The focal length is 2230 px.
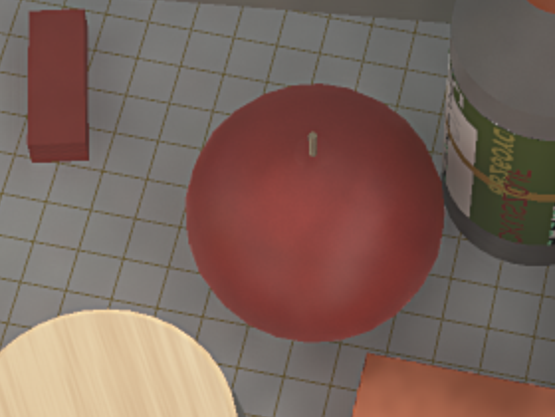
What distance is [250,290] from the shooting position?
2.238 ft

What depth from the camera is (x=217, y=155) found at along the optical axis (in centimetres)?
68.9

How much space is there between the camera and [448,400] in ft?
2.262

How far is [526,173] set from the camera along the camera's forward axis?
2.252 ft

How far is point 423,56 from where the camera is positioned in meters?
0.780
